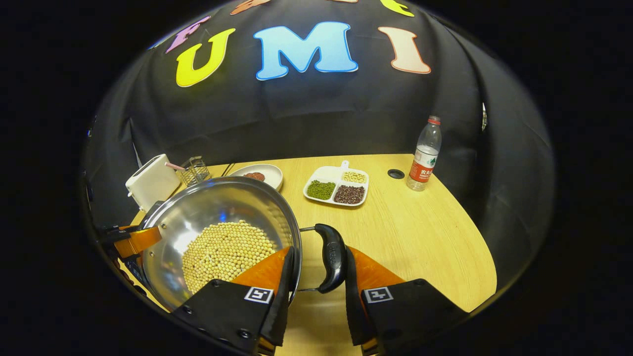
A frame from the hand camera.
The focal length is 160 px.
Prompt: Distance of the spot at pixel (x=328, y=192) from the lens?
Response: Somewhere near 40.3 cm.

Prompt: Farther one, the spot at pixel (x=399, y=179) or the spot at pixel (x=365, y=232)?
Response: Looks like the spot at pixel (x=399, y=179).

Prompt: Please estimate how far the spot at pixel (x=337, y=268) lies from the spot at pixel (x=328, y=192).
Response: About 30.6 cm, straight-line.

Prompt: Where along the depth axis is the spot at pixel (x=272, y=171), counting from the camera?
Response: It's roughly 50.8 cm from the lens.

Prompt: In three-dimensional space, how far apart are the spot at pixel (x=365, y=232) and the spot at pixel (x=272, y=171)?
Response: That's roughly 35.8 cm.

